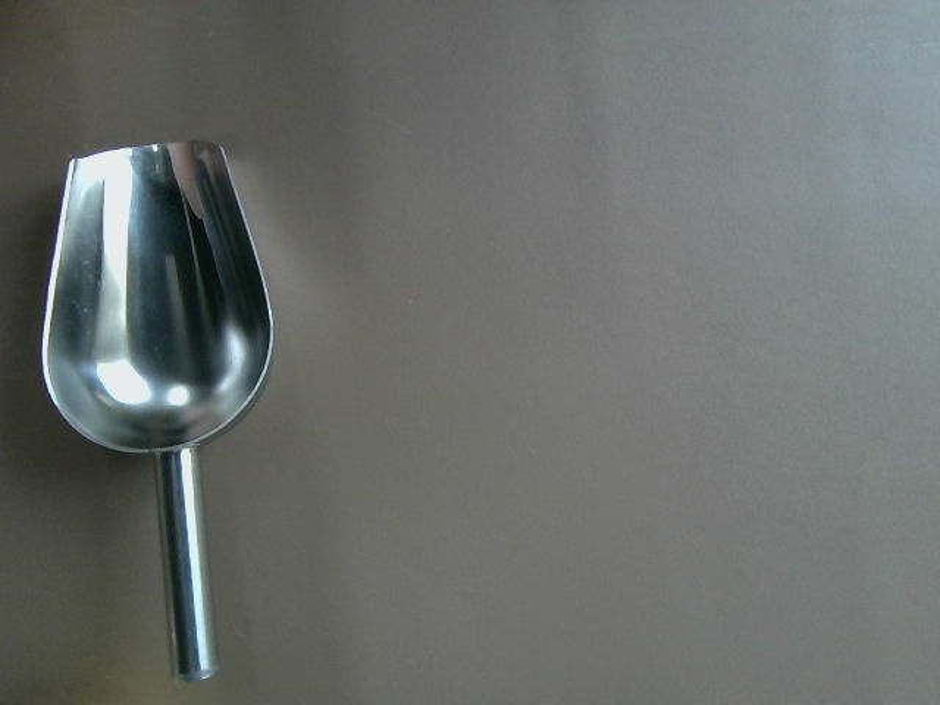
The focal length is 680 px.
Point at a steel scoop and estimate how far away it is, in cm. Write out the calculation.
Pixel: (153, 325)
Endpoints: (50, 396), (240, 415)
Size in the image = √((240 - 50)² + (415 - 396)²) = 191 px
Real size ≈ 7.9 cm
Distance = focal length · real size / size in the image = 680 · 7.9 / 191 = 28.1 cm
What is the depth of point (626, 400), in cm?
34.3
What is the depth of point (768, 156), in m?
0.346
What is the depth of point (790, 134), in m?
0.346
